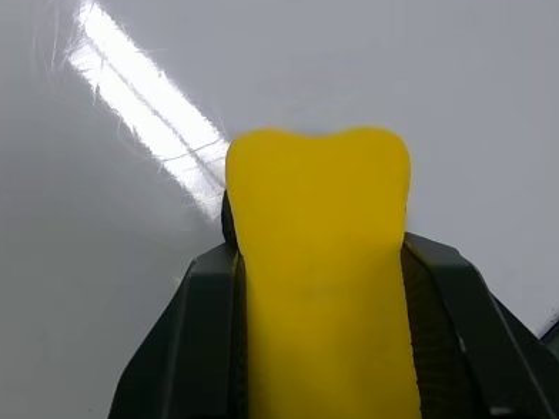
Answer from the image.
If I'm looking through this camera, how far away is pixel column 311, row 382?

8.5 centimetres from the camera.

Can you tell how far pixel column 109, row 163 is from the camera?

Pixel column 109, row 163 sits about 11.0 centimetres away.

Range to pixel column 330, row 42?

It's 12.2 centimetres away.

